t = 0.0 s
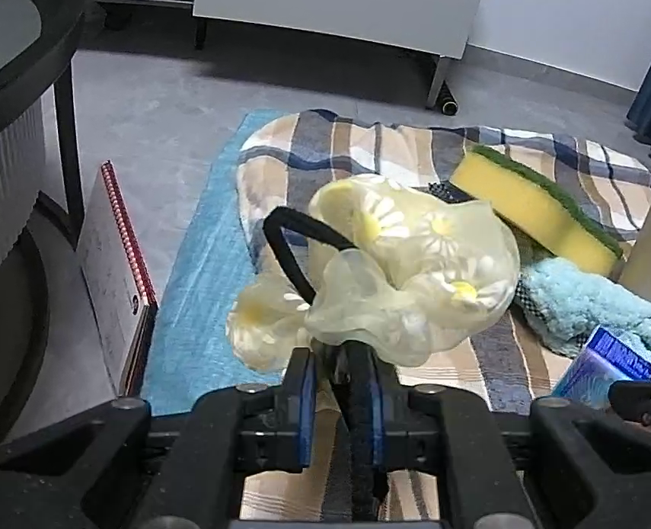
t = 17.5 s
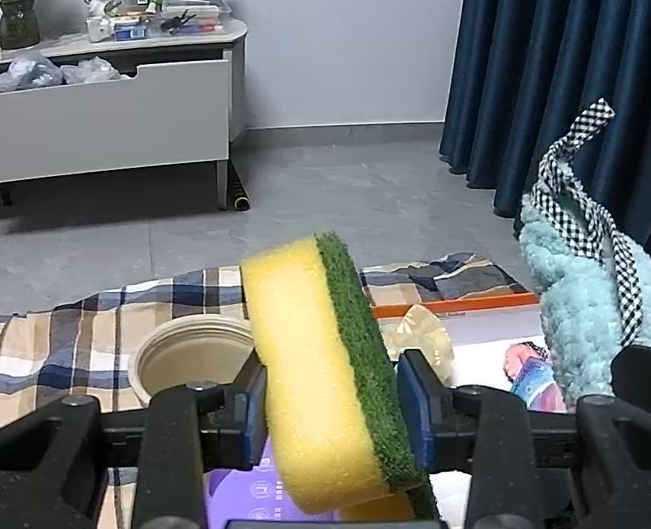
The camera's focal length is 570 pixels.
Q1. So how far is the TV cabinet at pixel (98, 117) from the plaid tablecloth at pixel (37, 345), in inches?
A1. 32.8

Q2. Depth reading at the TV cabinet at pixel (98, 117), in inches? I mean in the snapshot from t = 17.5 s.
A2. 44.7

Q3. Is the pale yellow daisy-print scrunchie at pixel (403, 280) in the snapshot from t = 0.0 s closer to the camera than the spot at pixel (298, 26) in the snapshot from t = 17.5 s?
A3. Yes

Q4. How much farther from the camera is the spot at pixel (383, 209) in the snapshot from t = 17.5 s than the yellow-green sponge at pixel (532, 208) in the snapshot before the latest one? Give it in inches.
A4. 50.1

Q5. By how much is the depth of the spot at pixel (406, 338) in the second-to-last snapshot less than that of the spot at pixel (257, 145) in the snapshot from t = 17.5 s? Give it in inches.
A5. 67.4

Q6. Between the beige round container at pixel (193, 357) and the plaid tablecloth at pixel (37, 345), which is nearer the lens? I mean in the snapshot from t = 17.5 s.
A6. beige round container

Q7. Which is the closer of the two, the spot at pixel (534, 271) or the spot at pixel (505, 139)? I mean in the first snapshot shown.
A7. spot at pixel (534, 271)

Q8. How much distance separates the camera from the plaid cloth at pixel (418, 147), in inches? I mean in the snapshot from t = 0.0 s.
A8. 16.9

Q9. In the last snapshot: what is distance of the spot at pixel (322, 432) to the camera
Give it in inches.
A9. 4.5

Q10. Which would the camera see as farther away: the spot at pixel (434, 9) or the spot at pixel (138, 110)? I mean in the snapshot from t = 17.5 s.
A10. spot at pixel (434, 9)

